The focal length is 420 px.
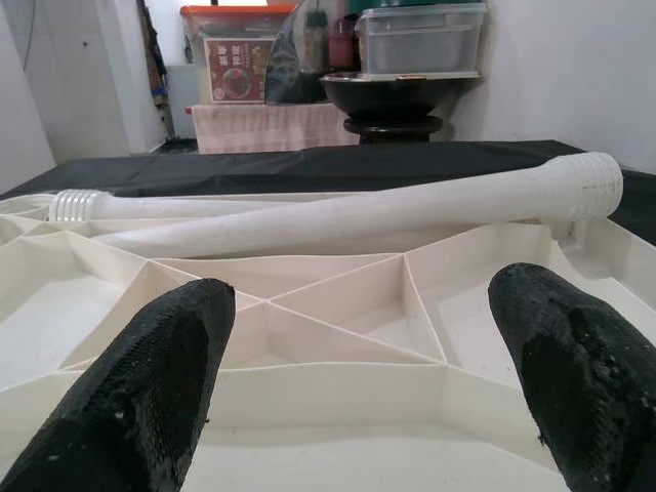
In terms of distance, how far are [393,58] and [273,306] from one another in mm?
850

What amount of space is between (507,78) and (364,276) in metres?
0.76

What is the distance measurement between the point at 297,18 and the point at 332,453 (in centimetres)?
125.0

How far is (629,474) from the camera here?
0.197 ft

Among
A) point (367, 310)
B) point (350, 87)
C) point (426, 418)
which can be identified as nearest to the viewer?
point (426, 418)

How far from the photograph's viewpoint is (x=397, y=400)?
0.17 meters

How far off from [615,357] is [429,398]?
11.9 cm

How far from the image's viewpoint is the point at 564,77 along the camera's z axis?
26.45 inches

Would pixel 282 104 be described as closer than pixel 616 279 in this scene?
No

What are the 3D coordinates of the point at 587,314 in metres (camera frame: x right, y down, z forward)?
(0.044, 0.011, 0.071)

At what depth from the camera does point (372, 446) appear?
0.534 feet

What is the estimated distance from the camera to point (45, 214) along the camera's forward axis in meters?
0.36

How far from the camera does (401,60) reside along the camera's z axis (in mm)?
917

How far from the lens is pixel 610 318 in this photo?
0.229 ft

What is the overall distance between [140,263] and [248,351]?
0.341ft

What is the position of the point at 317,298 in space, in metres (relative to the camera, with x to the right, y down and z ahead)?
(-0.007, 0.029, 0.236)

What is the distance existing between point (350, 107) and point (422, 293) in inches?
33.54

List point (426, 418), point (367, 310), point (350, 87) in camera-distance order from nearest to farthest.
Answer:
1. point (426, 418)
2. point (367, 310)
3. point (350, 87)

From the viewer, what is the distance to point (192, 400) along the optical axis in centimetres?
7.6

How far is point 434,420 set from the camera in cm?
17.0

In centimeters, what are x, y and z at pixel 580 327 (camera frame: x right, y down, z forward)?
(4.2, 1.3, 7.0)

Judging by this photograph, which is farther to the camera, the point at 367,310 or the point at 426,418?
the point at 367,310

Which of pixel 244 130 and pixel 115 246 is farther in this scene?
pixel 244 130
